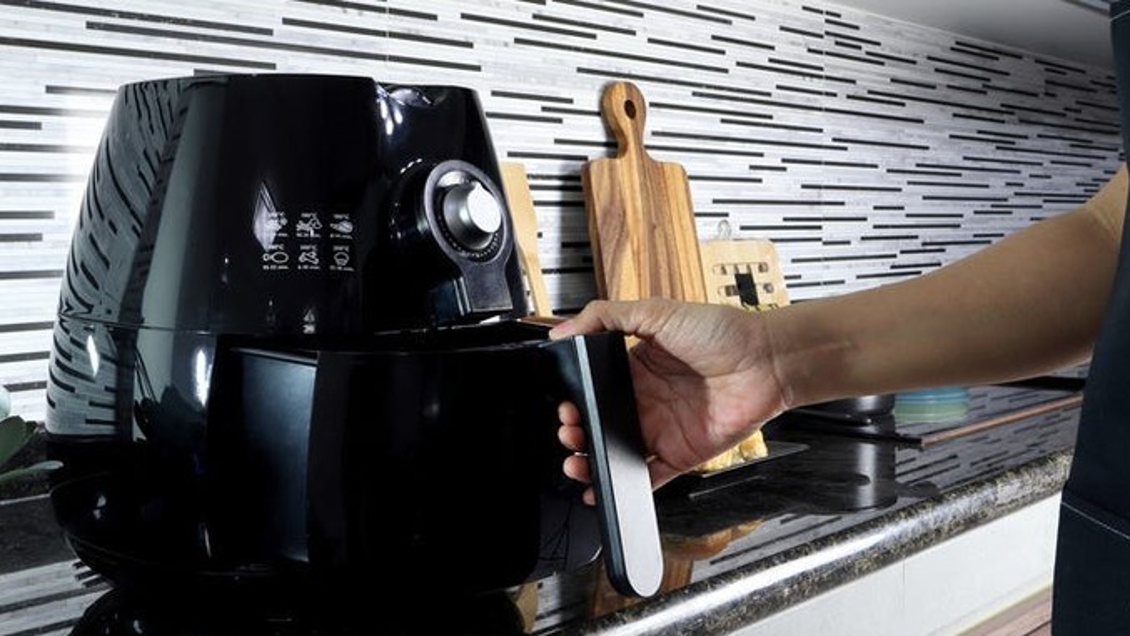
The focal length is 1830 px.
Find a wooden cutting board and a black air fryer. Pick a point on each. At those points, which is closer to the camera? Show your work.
Wooden cutting board: at (640, 212), depth ≈ 174.2 cm
Black air fryer: at (322, 351), depth ≈ 99.9 cm
Depths: 99.9 < 174.2
Closer: black air fryer
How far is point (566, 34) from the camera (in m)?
1.71
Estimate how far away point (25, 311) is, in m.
1.34
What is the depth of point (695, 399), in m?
1.25
